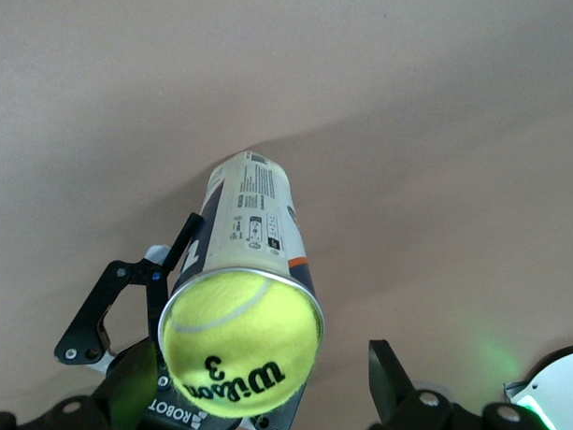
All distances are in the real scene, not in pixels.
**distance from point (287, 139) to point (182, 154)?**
About 97 mm.

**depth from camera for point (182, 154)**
Roughly 332 mm.

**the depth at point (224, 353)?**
Estimated at 148 mm.

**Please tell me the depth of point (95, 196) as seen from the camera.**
343 mm or so.

